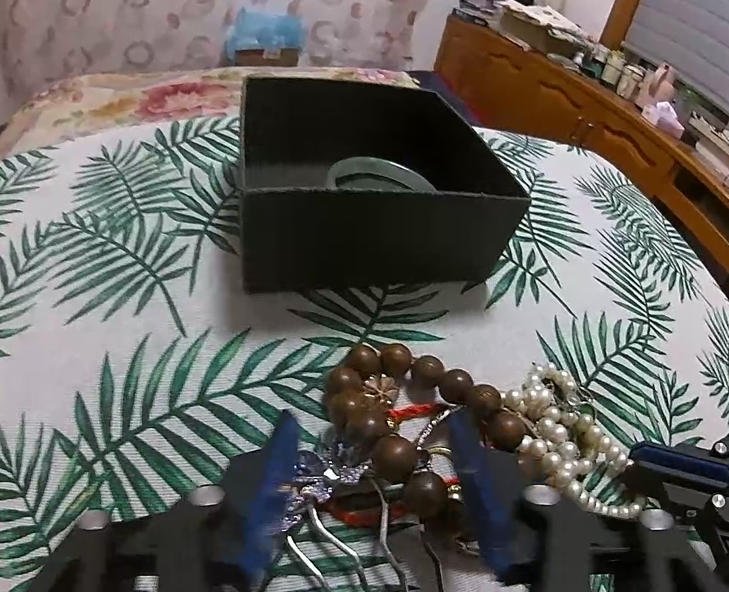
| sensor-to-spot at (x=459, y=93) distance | 190.5 centimeters |
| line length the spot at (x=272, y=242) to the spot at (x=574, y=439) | 15.4 centimeters |
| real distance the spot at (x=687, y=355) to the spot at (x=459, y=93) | 205.5 centimeters |
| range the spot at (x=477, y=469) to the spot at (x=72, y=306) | 18.1 centimeters |
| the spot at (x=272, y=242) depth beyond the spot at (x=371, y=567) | 4.4 centimeters |
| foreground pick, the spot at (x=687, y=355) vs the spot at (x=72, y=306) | the spot at (x=72, y=306) |
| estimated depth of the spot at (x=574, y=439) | 15.1 centimeters |
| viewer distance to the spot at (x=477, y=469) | 8.5 centimeters |
